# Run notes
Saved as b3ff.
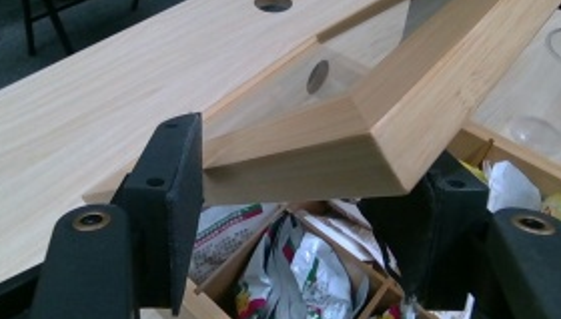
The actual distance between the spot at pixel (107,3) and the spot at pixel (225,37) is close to 1.393 m.
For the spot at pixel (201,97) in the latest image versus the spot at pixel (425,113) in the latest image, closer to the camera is the spot at pixel (425,113) in the latest image.
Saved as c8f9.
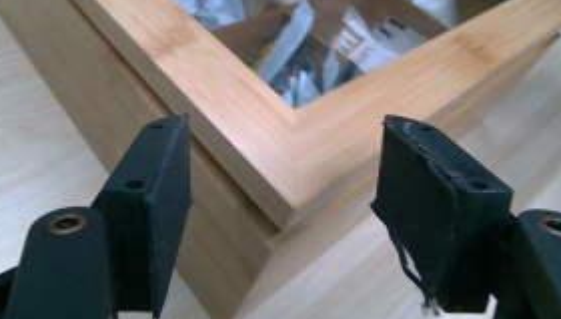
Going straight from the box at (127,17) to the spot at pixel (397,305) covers 0.165 m.
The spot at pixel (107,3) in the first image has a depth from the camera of 1.645 m.
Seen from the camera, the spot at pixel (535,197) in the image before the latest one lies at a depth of 0.295 m.
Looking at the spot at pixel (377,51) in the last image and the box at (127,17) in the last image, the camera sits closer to the box at (127,17) in the last image.
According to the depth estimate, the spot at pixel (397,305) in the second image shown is 0.203 m from the camera.
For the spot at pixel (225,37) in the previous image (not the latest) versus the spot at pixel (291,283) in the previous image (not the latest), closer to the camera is the spot at pixel (291,283) in the previous image (not the latest).
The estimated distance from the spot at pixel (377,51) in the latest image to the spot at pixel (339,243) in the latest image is 0.095 m.
